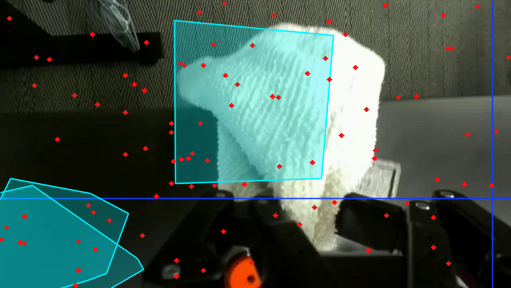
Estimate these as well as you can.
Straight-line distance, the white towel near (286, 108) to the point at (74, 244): 19.4cm.
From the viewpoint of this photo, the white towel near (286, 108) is 14.0cm away.
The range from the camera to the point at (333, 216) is 13.7cm.
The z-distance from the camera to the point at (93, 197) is 22.0cm.
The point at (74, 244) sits 21.9cm from the camera.
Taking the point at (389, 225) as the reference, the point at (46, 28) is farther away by 69.0cm.
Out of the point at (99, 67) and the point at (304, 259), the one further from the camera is the point at (99, 67).
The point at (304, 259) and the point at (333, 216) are 6.0cm apart.
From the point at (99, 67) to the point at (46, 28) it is 16.8cm.
